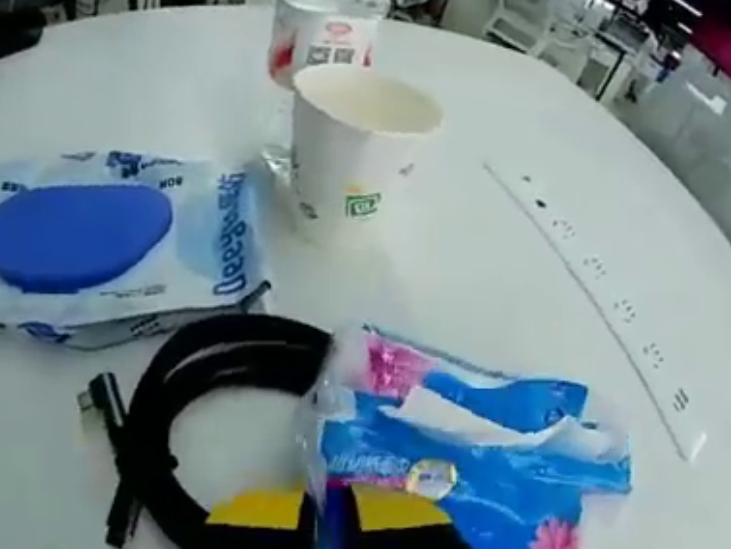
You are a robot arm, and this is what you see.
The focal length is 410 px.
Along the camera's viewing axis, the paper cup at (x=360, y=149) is 17.5 cm out.
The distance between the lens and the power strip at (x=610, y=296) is 29.3 cm.
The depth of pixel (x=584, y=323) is 26.1 cm.
